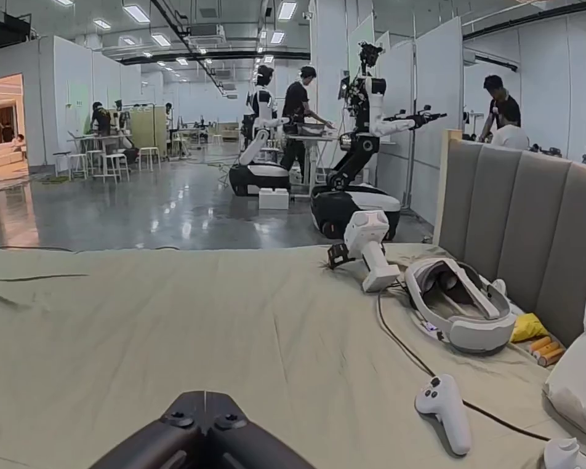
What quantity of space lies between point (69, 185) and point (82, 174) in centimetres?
84.4

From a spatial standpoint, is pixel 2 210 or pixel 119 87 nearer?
pixel 2 210

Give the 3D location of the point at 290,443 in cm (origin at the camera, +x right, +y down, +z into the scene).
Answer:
(0.9, 26.1, 39.2)

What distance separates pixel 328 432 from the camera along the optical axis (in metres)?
0.413

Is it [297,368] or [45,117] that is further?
[45,117]

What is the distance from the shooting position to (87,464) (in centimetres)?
29.9

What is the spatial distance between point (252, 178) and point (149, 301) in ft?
10.960

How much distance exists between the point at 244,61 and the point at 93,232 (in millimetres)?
5323

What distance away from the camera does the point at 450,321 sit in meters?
0.611

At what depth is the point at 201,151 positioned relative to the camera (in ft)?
21.139

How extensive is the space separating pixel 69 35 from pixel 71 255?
7.647m

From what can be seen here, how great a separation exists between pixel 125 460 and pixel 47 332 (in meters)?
0.638

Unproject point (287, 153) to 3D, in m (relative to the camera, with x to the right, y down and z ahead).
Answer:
(-0.043, -0.959, 4.112)

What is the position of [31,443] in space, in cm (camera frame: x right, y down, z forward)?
(-31.1, 26.9, 29.8)

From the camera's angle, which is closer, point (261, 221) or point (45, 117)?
point (261, 221)

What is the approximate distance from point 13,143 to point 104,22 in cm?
333.0

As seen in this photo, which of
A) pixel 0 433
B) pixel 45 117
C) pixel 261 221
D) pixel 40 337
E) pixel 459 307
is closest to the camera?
pixel 0 433

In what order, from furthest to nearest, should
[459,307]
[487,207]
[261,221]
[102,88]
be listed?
[102,88] → [261,221] → [487,207] → [459,307]

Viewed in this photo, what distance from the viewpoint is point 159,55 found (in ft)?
20.516

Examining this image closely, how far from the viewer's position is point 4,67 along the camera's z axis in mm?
4915

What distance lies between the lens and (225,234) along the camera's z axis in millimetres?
2780

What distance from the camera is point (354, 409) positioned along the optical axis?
0.459m

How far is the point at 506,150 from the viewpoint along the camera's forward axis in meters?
0.803
